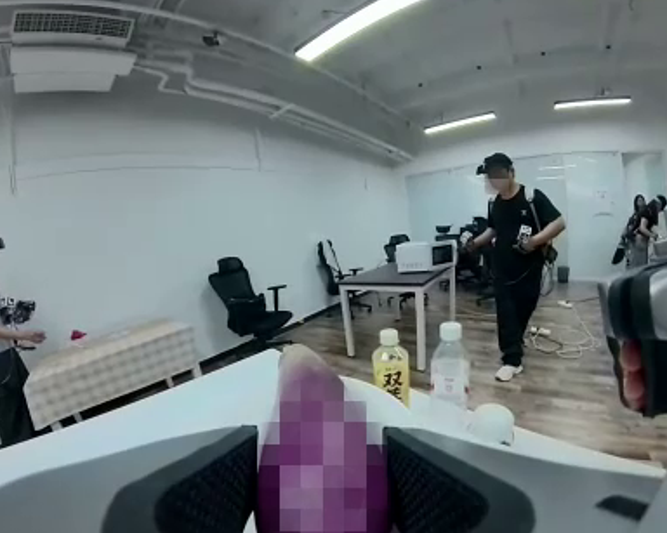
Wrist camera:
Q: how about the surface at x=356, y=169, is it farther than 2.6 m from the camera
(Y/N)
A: Y
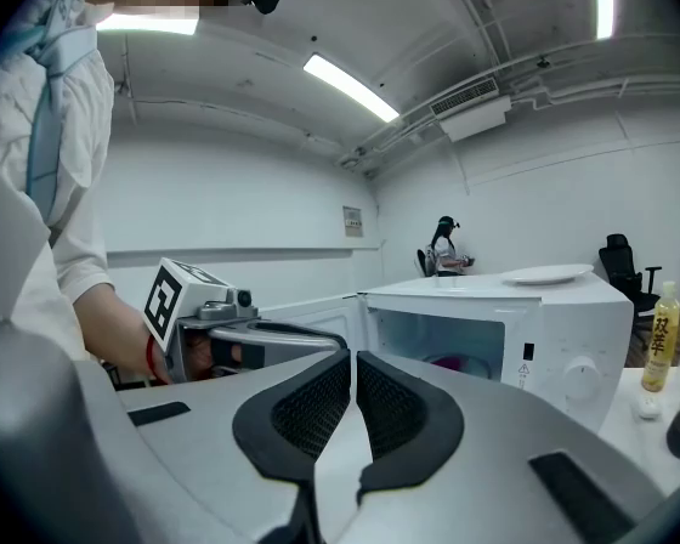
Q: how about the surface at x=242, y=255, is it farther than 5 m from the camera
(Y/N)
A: N
